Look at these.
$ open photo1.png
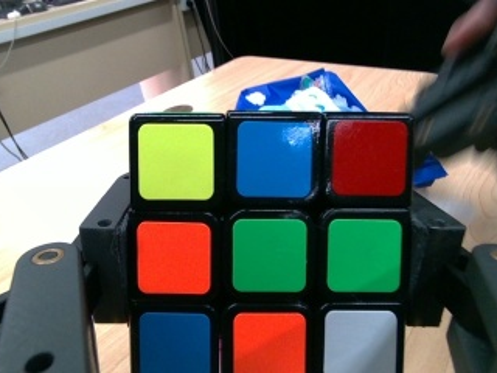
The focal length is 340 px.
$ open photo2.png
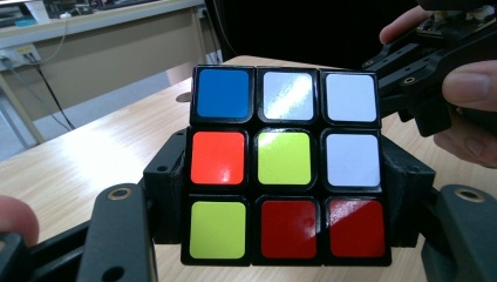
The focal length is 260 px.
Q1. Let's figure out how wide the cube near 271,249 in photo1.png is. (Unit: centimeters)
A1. approx. 1.5 centimeters

